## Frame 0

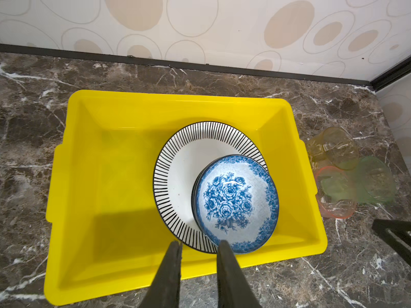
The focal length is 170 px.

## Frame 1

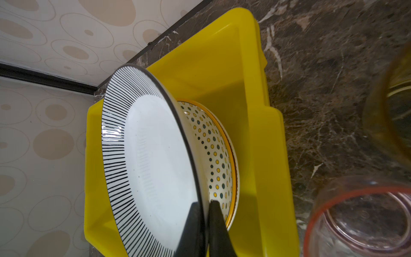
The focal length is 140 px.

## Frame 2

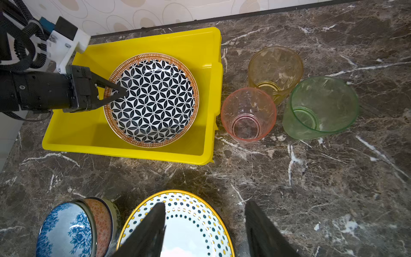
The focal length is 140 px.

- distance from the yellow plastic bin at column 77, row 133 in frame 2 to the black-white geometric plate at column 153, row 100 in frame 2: 209 mm
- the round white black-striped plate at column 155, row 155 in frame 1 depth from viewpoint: 169 mm
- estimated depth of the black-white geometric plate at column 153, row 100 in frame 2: 335 mm
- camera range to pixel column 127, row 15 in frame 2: 477 mm
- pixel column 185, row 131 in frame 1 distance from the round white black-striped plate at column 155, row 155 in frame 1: 103 mm
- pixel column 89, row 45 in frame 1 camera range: 401 mm
